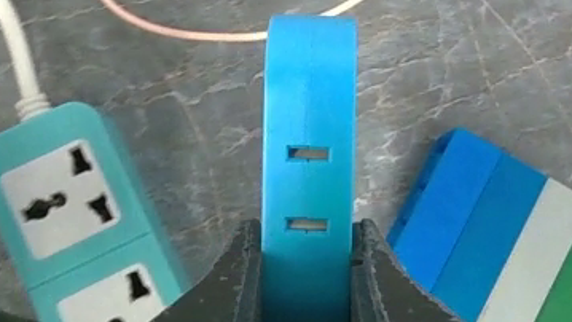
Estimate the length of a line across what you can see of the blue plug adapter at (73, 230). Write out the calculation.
Real size ~ 5.2 cm
Edges: (12, 260), (145, 197)
Size in the image = sqrt((145 - 12)**2 + (260 - 197)**2) = 147 px
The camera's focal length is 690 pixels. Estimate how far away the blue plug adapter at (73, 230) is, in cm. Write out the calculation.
Distance = focal length * real size / size in the image = 690 * 5.2 / 147 = 24.4 cm
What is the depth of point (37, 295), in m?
0.24
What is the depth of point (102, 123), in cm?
25.0
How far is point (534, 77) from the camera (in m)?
0.29
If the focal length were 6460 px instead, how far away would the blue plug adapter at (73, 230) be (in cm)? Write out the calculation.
Distance = focal length * real size / size in the image = 6460 * 5.2 / 147 = 228.5 cm
